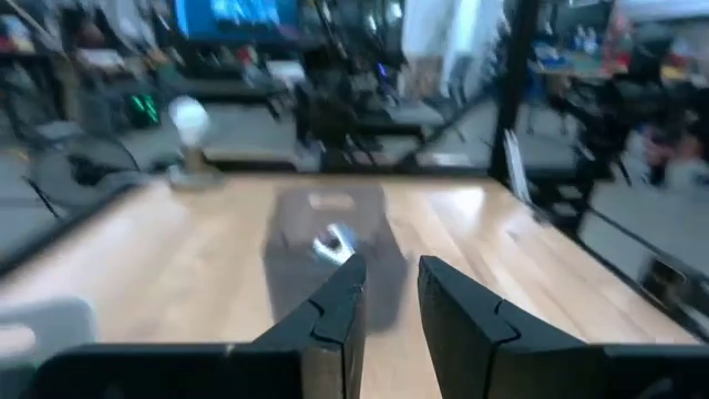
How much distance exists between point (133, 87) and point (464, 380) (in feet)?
18.832

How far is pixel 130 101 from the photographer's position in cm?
469.4

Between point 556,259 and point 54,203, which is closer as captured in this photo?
point 556,259

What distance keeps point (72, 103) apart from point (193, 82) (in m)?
4.438

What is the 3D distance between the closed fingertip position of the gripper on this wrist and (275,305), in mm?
255

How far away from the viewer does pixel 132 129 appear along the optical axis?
477.2cm

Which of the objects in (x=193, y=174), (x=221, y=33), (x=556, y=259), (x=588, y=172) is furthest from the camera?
(x=221, y=33)

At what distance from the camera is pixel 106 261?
434 millimetres

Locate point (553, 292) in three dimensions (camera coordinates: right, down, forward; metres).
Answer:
(0.227, 0.103, 0.414)

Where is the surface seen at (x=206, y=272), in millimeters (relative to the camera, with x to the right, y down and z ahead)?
(-179, 82, 425)

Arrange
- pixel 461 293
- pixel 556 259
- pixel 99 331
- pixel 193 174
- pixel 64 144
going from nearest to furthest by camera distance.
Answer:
pixel 461 293, pixel 99 331, pixel 556 259, pixel 193 174, pixel 64 144

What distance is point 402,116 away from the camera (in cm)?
110.2

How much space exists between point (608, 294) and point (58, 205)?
3.017 m

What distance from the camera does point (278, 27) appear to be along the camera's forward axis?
138.2 cm

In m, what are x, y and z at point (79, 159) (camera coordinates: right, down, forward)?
(-1.794, -0.286, 2.289)

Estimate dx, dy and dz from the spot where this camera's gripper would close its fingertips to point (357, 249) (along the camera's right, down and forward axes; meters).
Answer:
(-0.010, 0.043, 0.371)

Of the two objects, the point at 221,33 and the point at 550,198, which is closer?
the point at 550,198

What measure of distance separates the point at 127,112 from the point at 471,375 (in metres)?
5.686

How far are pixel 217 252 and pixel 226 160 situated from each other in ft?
1.199

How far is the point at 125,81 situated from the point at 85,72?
428 millimetres

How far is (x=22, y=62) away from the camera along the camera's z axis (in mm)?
3843

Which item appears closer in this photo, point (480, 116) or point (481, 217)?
point (481, 217)

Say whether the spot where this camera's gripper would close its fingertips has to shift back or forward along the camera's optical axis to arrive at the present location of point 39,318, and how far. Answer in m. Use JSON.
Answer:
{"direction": "forward", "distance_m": 0.132}

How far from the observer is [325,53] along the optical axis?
23.08 inches

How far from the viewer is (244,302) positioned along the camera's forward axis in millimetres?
379

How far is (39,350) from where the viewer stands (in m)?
0.245

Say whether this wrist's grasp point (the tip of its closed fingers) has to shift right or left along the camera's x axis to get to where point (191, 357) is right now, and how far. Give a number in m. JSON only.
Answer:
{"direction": "left", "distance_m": 0.027}
